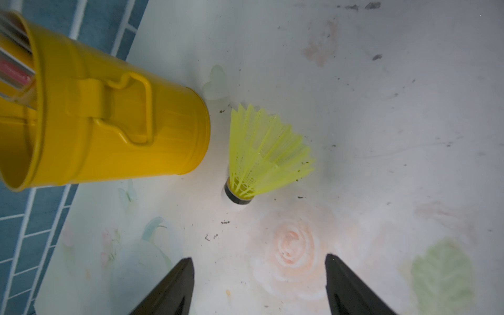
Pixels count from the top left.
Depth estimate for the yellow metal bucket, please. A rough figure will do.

Roughly 10 centimetres from the viewpoint.

